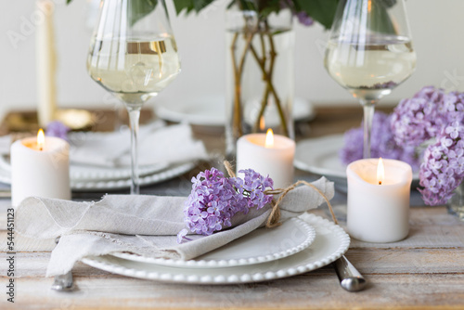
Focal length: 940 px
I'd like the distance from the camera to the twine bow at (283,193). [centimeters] 97
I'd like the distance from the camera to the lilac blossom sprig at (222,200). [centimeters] 92
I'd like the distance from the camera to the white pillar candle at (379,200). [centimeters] 99
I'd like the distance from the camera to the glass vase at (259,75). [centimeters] 129
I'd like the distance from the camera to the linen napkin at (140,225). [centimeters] 93
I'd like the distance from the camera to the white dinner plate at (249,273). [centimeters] 88
